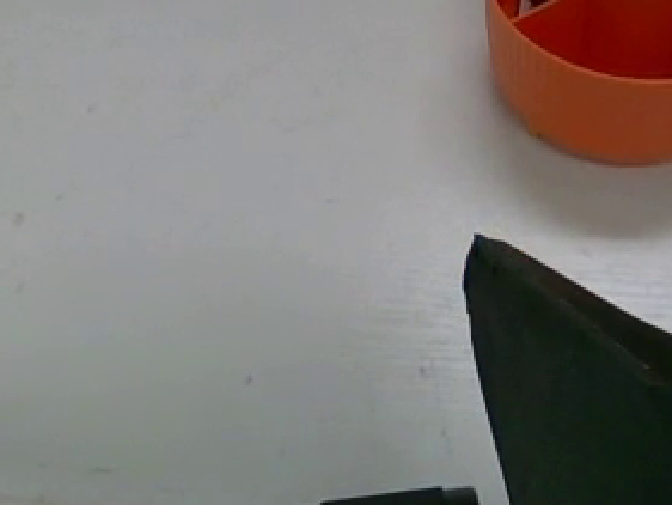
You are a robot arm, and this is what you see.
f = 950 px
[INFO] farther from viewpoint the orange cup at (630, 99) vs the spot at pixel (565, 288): the orange cup at (630, 99)
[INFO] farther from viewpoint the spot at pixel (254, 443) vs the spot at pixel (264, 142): the spot at pixel (264, 142)
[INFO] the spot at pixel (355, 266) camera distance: 20.3 inches
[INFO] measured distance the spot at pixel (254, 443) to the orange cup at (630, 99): 9.6 inches
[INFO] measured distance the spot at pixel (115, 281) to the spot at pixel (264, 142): 4.7 inches
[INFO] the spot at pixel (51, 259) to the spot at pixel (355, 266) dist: 7.0 inches
